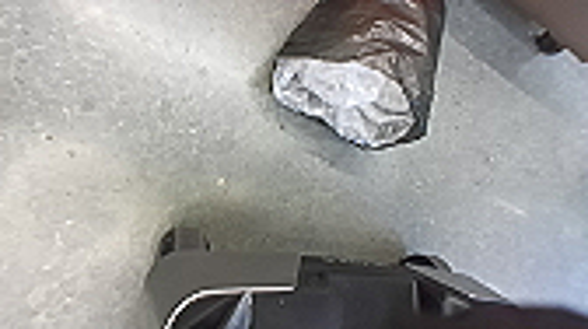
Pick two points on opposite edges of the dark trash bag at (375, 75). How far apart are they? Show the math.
Physical span ≈ 28.4 cm
Opposite edges: (274, 75), (432, 75)
Apparent span = 432 - 274 = 158 px
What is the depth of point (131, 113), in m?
0.583
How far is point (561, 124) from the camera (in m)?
1.150
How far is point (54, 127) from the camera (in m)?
0.539
